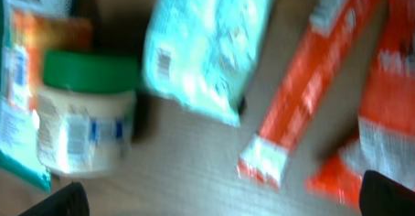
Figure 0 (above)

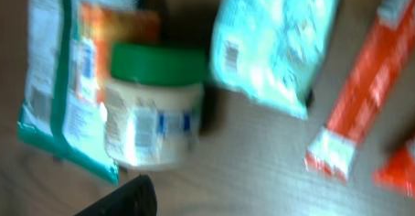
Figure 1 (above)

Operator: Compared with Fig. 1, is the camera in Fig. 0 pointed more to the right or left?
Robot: right
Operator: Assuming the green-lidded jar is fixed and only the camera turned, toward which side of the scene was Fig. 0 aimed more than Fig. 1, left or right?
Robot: right
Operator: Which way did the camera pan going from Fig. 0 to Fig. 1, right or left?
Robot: left
